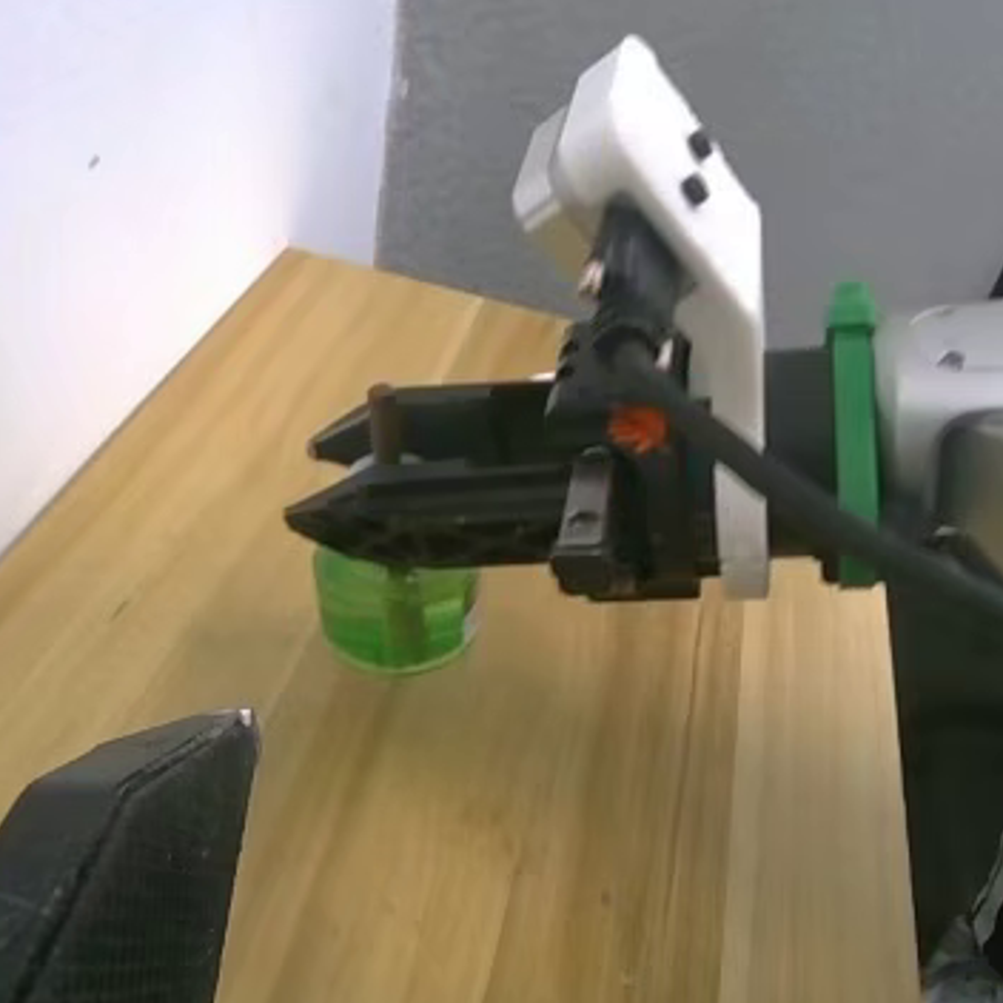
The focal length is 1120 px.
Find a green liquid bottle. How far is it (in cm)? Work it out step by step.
Position in the image: (388, 619)
Edges: (319, 605), (474, 627)
Size in pixels = sqrt((474 - 319)**2 + (627 - 605)**2) = 157 px
True size ~ 4.4 cm
Distance from the camera = focal length * true size / size in pixels = 1120 * 4.4 / 157 = 31.4 cm
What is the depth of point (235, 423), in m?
0.405
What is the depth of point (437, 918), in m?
0.276
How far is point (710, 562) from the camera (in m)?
0.245
